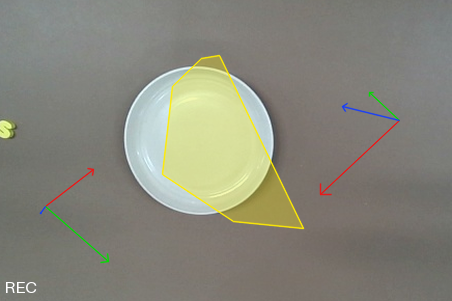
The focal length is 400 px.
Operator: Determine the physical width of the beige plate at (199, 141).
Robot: Approx. 201 millimeters.
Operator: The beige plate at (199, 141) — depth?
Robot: Approx. 553 millimeters.
